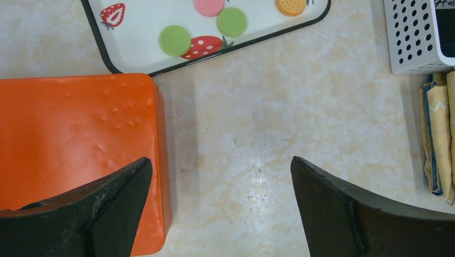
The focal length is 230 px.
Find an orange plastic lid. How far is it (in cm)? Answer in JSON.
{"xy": [82, 122], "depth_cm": 24.7}
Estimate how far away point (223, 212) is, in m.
0.329
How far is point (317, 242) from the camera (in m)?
0.107
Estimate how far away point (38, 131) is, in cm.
24.2
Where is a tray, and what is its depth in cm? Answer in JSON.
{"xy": [127, 36], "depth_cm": 33.0}
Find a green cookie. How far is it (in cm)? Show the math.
Pixel: (174, 36)
Endpoints: (159, 40), (190, 40)
Size in the image = 190 - 159 = 31 px
True size ≈ 4.5 cm
Depth = focal length × true size / size in the image = 230 × 4.5 / 31 = 33.4 cm
